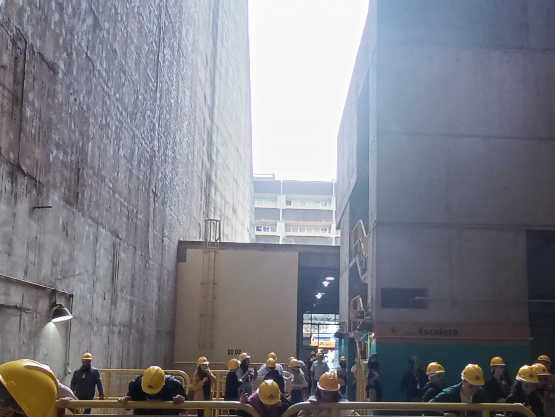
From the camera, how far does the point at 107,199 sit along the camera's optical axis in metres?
16.7

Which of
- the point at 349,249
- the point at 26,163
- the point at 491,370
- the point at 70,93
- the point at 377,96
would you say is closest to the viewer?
the point at 491,370

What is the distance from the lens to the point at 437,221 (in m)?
15.5

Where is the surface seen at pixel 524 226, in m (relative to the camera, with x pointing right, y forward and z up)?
(6.37, 15.39, -0.49)

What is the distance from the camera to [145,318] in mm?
20489

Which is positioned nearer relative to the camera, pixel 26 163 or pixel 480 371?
pixel 480 371

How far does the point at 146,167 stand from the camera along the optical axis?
20.9 meters

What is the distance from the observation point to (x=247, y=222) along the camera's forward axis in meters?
52.3

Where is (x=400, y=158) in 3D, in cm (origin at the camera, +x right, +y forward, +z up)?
(324, 1604, 124)

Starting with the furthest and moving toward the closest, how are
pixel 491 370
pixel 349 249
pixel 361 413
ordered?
pixel 349 249, pixel 491 370, pixel 361 413

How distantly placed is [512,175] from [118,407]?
13.0 meters

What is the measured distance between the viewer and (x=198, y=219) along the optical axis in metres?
30.9

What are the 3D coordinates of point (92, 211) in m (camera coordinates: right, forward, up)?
(-4.41, 15.61, -0.15)

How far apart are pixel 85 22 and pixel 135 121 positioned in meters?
4.87

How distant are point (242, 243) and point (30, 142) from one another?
47.2 ft

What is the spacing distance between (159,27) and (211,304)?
10.4 metres

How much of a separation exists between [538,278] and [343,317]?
8418mm

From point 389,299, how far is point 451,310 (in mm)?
1566

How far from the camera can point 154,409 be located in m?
5.73

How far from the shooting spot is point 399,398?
1364cm

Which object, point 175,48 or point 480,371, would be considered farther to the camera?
point 175,48

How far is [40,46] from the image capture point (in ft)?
40.6

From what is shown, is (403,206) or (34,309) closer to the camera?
(34,309)
